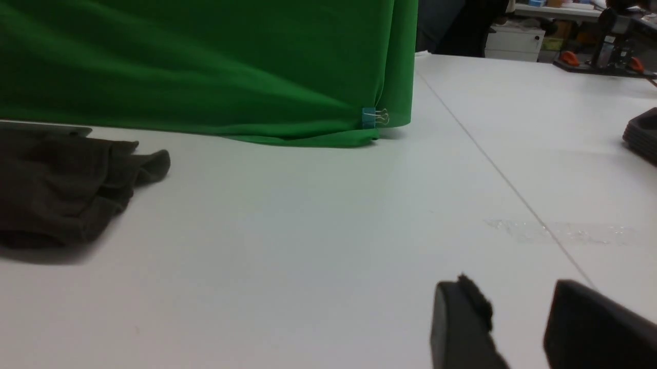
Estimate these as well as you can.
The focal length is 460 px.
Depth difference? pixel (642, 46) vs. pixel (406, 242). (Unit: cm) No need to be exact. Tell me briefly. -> The depth gap between pixel (406, 242) and the farther pixel (642, 46) is 76 centimetres.
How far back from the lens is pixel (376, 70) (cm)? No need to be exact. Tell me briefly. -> Pixel (376, 70) sits 66 centimetres from the camera.
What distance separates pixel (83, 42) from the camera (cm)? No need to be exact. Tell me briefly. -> From where the picture was taken, pixel (83, 42) is about 62 centimetres away.
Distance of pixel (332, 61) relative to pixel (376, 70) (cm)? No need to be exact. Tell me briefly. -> As the crow flies, pixel (376, 70) to pixel (332, 61) is 6 centimetres.
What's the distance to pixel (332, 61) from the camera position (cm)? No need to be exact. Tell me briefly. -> The distance between the lens and pixel (332, 61) is 65 centimetres.
